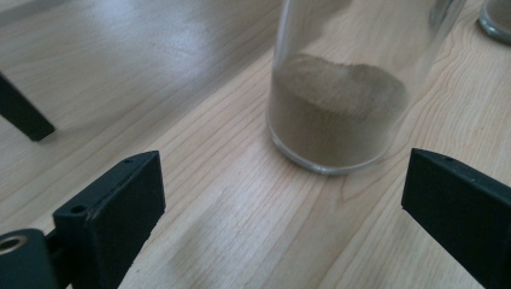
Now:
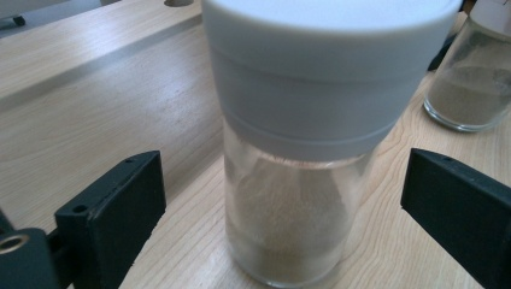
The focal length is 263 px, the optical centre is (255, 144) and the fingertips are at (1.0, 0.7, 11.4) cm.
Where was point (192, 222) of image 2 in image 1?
[226, 119]
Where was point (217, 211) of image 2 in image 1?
[252, 110]
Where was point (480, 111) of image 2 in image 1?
out of view
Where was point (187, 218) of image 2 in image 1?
[221, 116]
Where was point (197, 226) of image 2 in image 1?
[232, 123]
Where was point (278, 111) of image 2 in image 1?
out of view
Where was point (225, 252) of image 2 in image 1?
[264, 145]
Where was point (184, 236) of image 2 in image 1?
[220, 131]
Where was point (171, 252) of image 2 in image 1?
[206, 144]
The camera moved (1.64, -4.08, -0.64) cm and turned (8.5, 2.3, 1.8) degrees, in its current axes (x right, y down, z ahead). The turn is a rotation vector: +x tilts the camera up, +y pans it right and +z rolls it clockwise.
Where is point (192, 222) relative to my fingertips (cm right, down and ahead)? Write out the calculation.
In image 1: (226, 119)
Lens distortion: small
Without the rotation = (226, 119) rotated by (-8.5, -2.3, -1.8) degrees = (215, 159)
Disparity in y = 159 - 222 = -63 px
Pixels from centre = 159 - 144 = 15 px
Depth = (focal length * move down - pixels from centre * move ahead) / disparity = (263 * (-4.08) - 15 * (-0.64)) / (-63) = (-1073.04 - (-9.6)) / (-63) = -1063.44 / (-63) = 16.9 cm
Right of the camera = (x - centre x) * depth / focal length = (192 - 255) * 16.9 / 263 = -4.0 cm
Down from the camera = (y - centre y) * depth / focal length = (222 - 144) * 16.9 / 263 = 5.0 cm
Offset = (right, down, depth) - fingertips = (-4.0, 5.0, 16.9) - (1.0, 0.7, 11.4) = (-5.0, 4.3, 5.5) cm
Between the fingers? no
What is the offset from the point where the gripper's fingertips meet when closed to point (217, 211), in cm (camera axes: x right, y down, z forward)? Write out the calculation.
In image 1: (252, 110)
Lens distortion: small
Without the rotation = (252, 110) rotated by (-8.5, -2.3, -1.8) degrees = (241, 149)
Disparity in y = 149 - 211 = -62 px
Pixels from centre = 149 - 144 = 5 px
Depth = (focal length * move down - pixels from centre * move ahead) / disparity = (263 * (-4.08) - 5 * (-0.64)) / (-62) = (-1073.04 - (-3.2)) / (-62) = -1069.84 / (-62) = 17.3 cm
Right of the camera = (x - centre x) * depth / focal length = (217 - 255) * 17.3 / 263 = -2.5 cm
Down from the camera = (y - centre y) * depth / focal length = (211 - 144) * 17.3 / 263 = 4.4 cm
Offset = (right, down, depth) - fingertips = (-2.5, 4.4, 17.3) - (1.0, 0.7, 11.4) = (-3.5, 3.7, 5.9) cm
Between the fingers? no
